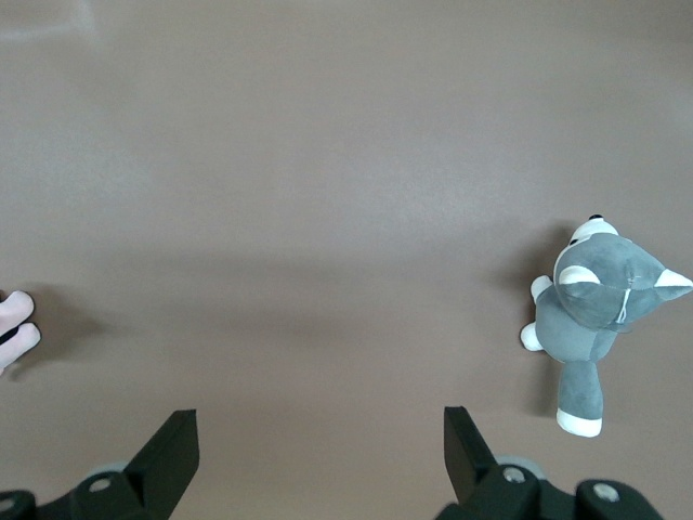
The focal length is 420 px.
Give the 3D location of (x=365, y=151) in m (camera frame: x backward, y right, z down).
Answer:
(-0.611, 0.024, -0.161)

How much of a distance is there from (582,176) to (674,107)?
155 mm

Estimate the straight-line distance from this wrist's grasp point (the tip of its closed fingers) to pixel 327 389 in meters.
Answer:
0.502

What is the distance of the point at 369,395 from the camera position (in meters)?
0.645

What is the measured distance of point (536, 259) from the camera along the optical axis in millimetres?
615

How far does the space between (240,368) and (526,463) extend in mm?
467

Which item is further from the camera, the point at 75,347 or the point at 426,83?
the point at 75,347

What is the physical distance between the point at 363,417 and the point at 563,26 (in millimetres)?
641

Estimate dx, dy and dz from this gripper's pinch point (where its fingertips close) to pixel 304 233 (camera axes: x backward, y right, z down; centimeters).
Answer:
(-46.2, -5.5, -10.2)

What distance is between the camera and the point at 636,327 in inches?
24.29

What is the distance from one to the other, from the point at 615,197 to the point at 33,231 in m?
0.877

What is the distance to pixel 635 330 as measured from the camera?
0.618 metres

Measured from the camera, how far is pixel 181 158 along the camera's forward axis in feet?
2.045

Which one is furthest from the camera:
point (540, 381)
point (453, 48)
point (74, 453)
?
point (74, 453)

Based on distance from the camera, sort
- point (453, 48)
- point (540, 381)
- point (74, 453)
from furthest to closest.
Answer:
point (74, 453) > point (540, 381) > point (453, 48)

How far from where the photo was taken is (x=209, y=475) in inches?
26.30

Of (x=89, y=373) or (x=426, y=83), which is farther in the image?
(x=89, y=373)

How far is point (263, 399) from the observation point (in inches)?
25.68

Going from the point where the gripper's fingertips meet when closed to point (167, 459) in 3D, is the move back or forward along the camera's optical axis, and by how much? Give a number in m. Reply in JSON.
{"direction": "back", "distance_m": 0.040}

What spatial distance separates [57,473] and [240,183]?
56.3 centimetres

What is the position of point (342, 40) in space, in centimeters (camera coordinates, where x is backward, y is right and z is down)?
(-59.9, -0.9, -31.8)

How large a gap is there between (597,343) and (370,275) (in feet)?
1.026

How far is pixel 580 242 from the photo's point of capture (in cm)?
50.8

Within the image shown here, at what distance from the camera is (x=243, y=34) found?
23.76 inches

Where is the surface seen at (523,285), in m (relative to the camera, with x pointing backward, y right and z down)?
(-0.619, 0.258, 0.035)

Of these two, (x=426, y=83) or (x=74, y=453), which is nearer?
(x=426, y=83)

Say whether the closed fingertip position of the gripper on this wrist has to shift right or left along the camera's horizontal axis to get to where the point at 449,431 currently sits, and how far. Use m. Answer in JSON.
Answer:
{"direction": "right", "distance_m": 0.045}
